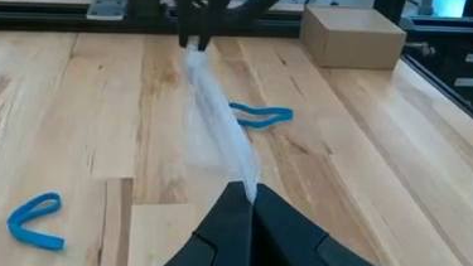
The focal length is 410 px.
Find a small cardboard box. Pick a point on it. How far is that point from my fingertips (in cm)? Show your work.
Where the fingertips would meet: at (249, 205), depth ≈ 11.0 cm
Small cardboard box: at (352, 39), depth ≈ 51.8 cm
Ahead = object depth - fingertip depth = 51.8 - 11.0 = 40.8 cm
Right of the fingertips ≈ 16.9 cm
Down from the fingertips ≈ -13.9 cm
Distance = √(ahead² + right² + down²) = √(40.8² + 16.9² + (-13.9)²) = 46.3 cm
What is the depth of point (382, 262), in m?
0.273
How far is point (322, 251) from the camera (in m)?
0.068
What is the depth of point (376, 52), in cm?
52.9
